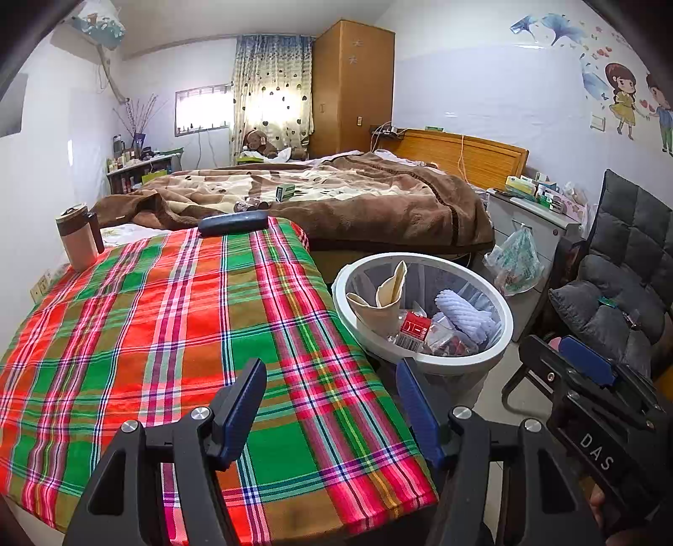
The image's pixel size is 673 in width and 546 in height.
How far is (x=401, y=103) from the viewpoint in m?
1.745

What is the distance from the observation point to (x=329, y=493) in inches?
4.96

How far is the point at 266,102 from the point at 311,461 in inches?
115.46

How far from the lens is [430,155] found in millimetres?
1535

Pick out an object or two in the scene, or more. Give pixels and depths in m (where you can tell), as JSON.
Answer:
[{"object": "dark case", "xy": [234, 222], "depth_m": 0.466}, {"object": "white bin", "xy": [502, 311], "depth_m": 0.290}, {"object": "brown travel mug", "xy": [78, 237]}, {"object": "crumpled beige paper", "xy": [382, 300], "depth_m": 0.232}, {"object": "bench", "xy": [168, 336], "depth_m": 0.235}]

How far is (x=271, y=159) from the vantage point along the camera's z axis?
7.149 feet

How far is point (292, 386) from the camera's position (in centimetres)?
19.9

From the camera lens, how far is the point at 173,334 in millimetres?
238

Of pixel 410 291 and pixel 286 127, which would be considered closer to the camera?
pixel 410 291

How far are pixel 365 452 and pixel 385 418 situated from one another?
3.3 centimetres

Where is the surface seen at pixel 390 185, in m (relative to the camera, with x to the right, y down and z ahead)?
(0.287, -0.547, 1.183)

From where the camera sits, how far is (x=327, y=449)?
6.07 inches

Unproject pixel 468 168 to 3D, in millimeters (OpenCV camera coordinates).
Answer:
(812, -758, 1256)

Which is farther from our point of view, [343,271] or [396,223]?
[396,223]

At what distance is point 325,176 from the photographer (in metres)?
1.392

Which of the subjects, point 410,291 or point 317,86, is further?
point 317,86

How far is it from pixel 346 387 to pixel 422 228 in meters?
0.792

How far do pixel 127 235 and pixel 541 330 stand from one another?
159.4cm
